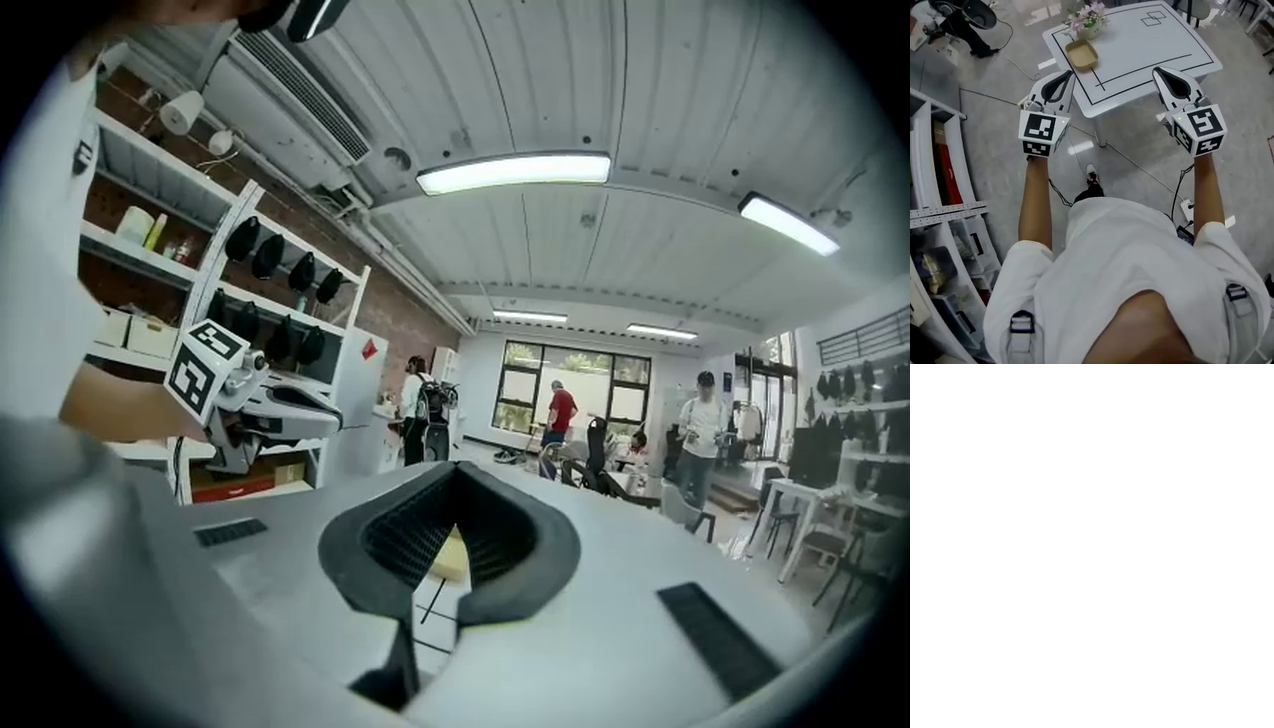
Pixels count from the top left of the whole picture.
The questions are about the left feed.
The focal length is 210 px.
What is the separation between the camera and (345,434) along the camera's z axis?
1774 millimetres

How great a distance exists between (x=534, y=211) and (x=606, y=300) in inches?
71.04

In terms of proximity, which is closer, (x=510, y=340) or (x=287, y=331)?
(x=287, y=331)

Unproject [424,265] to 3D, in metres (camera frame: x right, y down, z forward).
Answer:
(-0.507, -1.474, 3.216)

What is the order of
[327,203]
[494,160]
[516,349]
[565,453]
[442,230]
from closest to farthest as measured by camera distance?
[494,160] → [327,203] → [442,230] → [565,453] → [516,349]

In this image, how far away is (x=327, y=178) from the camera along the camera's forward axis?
1265mm

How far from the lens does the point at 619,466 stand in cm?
212.5

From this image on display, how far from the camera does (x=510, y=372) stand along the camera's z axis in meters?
5.045

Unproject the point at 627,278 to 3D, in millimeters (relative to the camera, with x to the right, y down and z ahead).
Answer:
(2201, -1037, 2244)

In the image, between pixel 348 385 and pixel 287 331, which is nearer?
pixel 287 331

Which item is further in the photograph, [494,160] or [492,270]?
[492,270]

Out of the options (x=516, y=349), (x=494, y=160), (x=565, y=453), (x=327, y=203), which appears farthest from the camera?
(x=516, y=349)

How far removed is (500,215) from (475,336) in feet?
11.383

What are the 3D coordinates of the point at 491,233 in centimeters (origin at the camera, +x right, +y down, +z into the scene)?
(39.0, -140.5, 221.1)

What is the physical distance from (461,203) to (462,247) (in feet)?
2.454

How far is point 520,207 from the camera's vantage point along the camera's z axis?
5.726 ft

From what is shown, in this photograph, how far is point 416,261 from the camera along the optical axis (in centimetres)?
316.6

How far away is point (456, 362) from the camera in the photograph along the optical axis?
475.0 centimetres

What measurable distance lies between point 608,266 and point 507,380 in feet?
10.946

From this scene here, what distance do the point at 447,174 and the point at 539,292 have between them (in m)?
2.360

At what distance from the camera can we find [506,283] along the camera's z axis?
3279 mm

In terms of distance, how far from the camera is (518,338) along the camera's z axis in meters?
4.997

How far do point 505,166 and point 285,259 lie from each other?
166.3 centimetres
